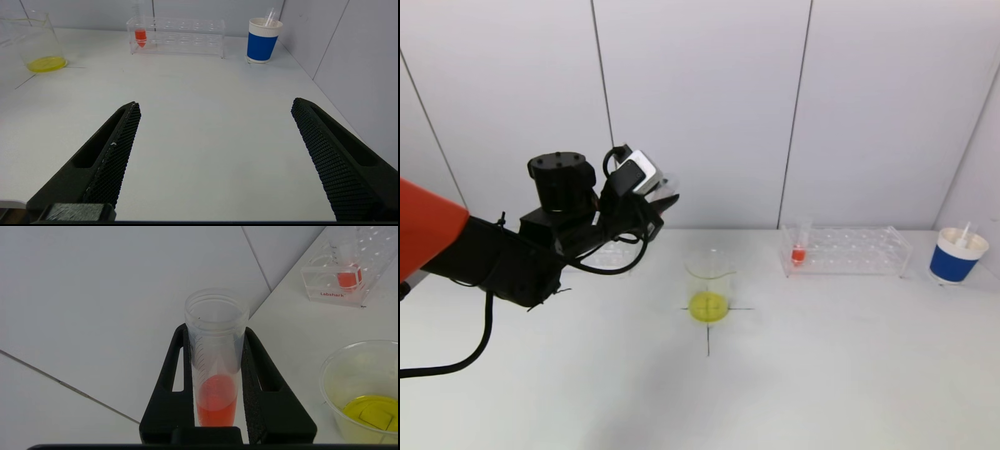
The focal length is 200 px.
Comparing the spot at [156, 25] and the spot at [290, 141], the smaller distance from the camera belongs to the spot at [290, 141].
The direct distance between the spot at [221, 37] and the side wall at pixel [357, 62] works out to 32.5 cm.
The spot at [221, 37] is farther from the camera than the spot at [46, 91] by 17.9 cm.
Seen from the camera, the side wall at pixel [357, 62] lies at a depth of 32.7 cm.
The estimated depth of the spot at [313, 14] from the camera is 45.7 cm.
